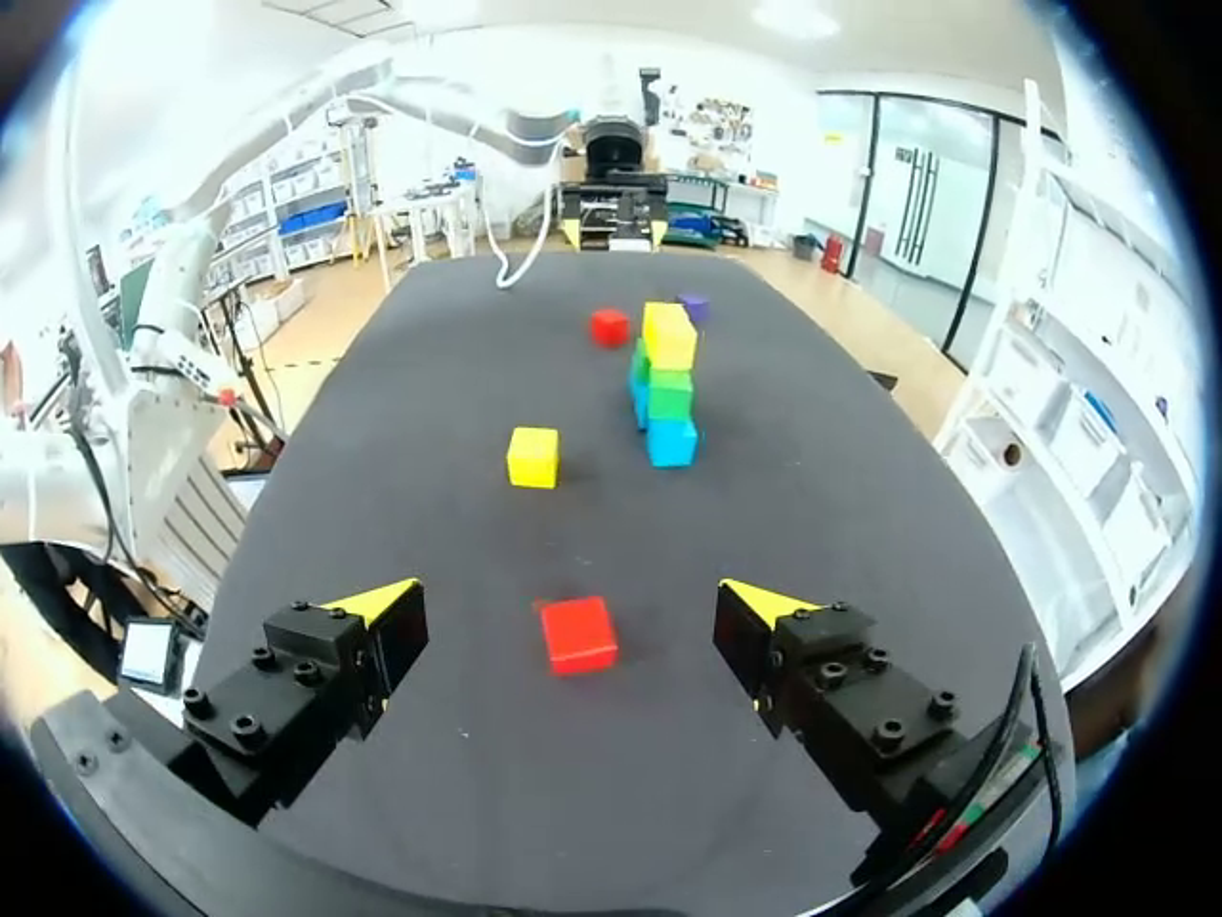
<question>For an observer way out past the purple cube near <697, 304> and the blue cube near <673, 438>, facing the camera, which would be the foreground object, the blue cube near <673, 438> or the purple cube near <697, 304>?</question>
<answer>the purple cube</answer>
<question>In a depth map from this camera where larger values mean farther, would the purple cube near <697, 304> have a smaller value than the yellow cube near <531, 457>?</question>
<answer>no</answer>
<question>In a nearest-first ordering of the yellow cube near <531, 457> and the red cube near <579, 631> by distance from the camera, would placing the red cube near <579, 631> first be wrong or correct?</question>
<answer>correct</answer>
